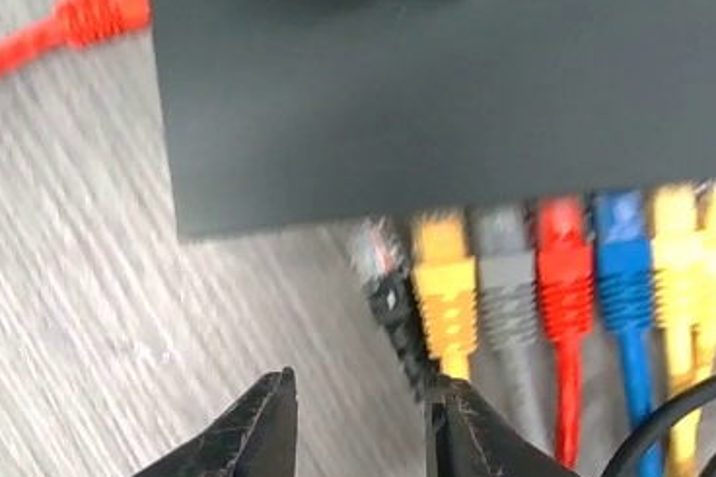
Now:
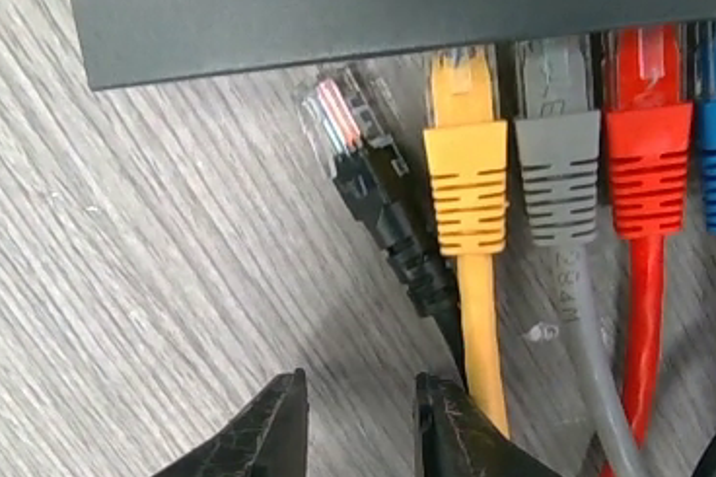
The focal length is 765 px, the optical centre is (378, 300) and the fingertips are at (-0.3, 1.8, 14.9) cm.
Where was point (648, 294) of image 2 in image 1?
[570, 380]
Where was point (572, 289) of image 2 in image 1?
[521, 379]
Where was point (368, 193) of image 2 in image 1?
[395, 305]
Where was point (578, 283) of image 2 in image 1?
[525, 374]
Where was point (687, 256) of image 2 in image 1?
[591, 352]
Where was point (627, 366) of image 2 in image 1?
[557, 435]
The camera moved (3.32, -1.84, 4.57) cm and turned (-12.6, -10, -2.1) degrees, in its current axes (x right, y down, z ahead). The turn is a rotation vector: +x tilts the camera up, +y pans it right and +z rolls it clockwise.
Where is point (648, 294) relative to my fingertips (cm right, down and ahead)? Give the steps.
Match in image 1: (570, 380)
Lens distortion: small
With the camera's turn undone = (570, 380) rotated by (12.6, 10, 2.1) degrees = (720, 220)
Disparity in y = 220 - 294 = -74 px
Pixels from centre = 220 - 300 = -80 px
Depth = (focal length × move down - pixels from centre × move ahead) / disparity = (765 × (-1.84) - (-80) × 4.57) / (-74) = (-1407.6 - (-365.6)) / (-74) = -1042 / (-74) = 14.1 cm
Right of the camera = (x - centre x) × depth / focal length = (648 - 378) × 14.1 / 765 = 5.0 cm
Down from the camera = (y - centre y) × depth / focal length = (294 - 300) × 14.1 / 765 = -0.1 cm
Offset = (right, down, depth) - fingertips = (5.0, -0.1, 14.1) - (-0.3, 1.8, 14.9) = (5.3, -1.9, -0.8) cm
If I closed now, would that point be between the fingertips? no
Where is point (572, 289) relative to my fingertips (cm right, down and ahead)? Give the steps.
Match in image 1: (521, 379)
Lens distortion: small
With the camera's turn undone = (521, 379) rotated by (12.6, 10, 2.1) degrees = (666, 217)
Disparity in x = 666 - 572 = 94 px
Pixels from centre = 666 - 378 = 288 px
Depth = (focal length × move right - pixels from centre × move ahead) / disparity = (765 × 3.32 - 288 × 4.57) / 94 = (2539.8 - 1316.16) / 94 = 1223.64 / 94 = 13.0 cm
Right of the camera = (x - centre x) × depth / focal length = (572 - 378) × 13.0 / 765 = 3.3 cm
Down from the camera = (y - centre y) × depth / focal length = (289 - 300) × 13.0 / 765 = -0.2 cm
Offset = (right, down, depth) - fingertips = (3.3, -0.2, 13.0) - (-0.3, 1.8, 14.9) = (3.6, -2.0, -1.9) cm
If I closed now, would that point be between the fingertips? no
